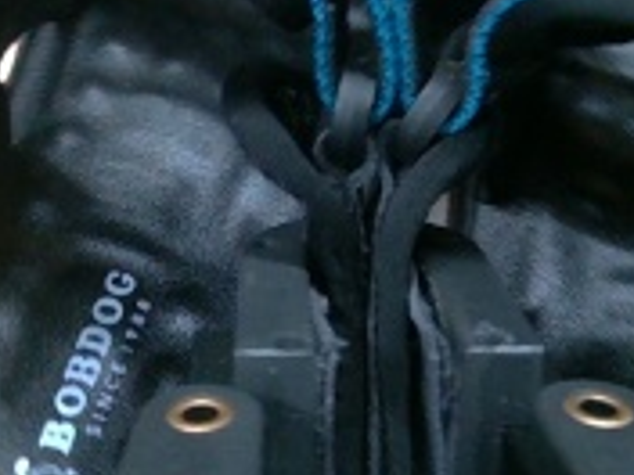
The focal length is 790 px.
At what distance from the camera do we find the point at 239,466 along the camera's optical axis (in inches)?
2.45

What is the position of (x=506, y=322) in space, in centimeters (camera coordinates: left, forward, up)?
(-1.8, 7.7, -0.8)

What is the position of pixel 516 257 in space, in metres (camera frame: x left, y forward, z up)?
(-0.033, 0.133, -0.003)

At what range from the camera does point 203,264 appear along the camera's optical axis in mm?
135

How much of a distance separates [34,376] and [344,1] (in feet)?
0.25

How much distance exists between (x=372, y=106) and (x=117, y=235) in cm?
6.2

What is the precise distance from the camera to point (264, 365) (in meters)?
0.07

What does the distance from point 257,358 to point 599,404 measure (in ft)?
0.10

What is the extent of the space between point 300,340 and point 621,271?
0.07m

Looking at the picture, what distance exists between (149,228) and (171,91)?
27mm

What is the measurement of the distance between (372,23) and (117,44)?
0.239 ft

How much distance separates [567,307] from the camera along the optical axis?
128 mm

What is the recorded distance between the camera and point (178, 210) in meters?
0.14

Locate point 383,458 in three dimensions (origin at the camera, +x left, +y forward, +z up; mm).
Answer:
(-7, 87, -24)

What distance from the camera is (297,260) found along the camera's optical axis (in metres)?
0.09

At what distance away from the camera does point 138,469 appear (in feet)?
0.20

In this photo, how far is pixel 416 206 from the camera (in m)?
0.09

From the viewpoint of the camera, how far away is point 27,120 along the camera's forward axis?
14.5cm
